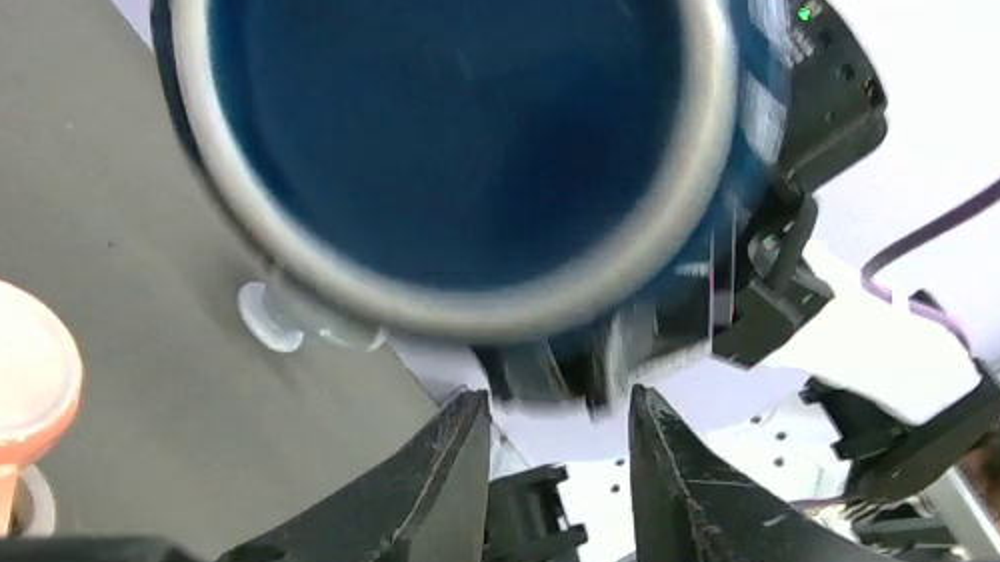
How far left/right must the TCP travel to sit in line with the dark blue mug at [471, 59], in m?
left 0.011
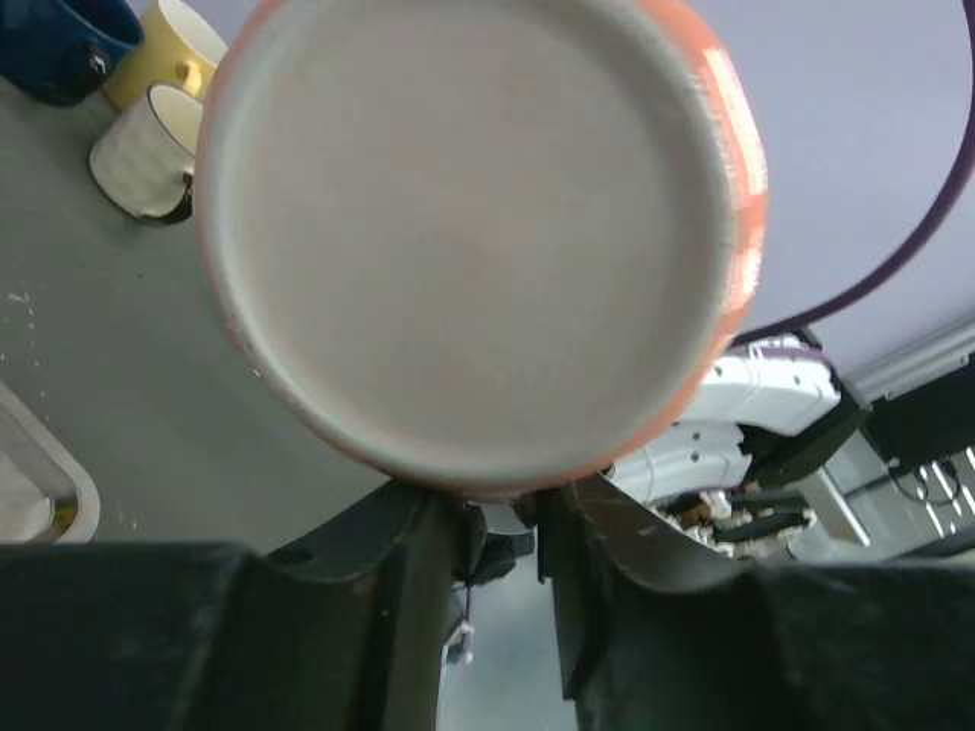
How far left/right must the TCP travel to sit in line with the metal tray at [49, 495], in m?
left 0.251
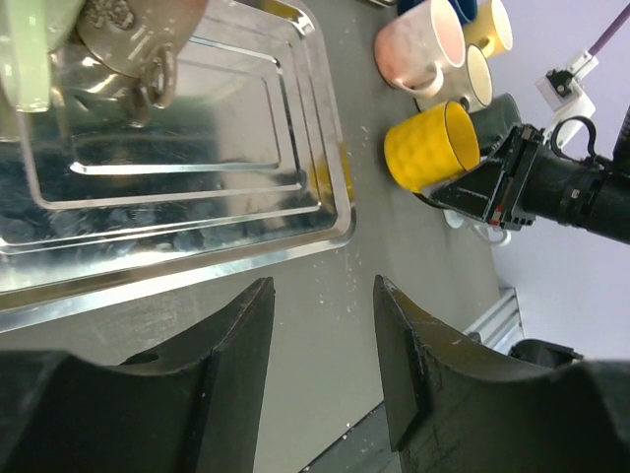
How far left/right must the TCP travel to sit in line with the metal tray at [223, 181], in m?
left 0.082
